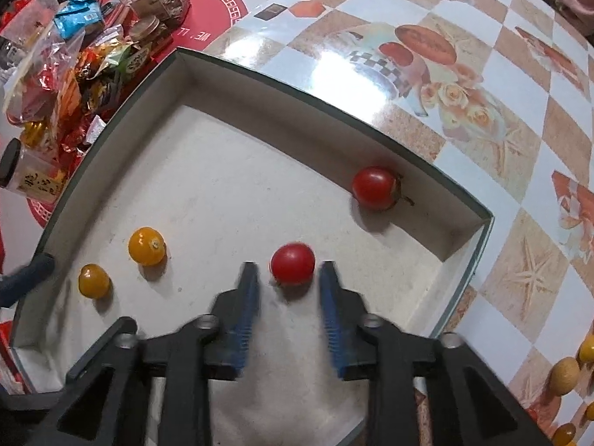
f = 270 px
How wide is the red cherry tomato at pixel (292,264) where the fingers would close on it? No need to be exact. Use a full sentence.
The red cherry tomato at pixel (292,264) has a width of 20 mm.
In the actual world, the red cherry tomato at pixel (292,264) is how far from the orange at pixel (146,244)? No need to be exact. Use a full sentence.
The distance separating the red cherry tomato at pixel (292,264) and the orange at pixel (146,244) is roughly 79 mm.
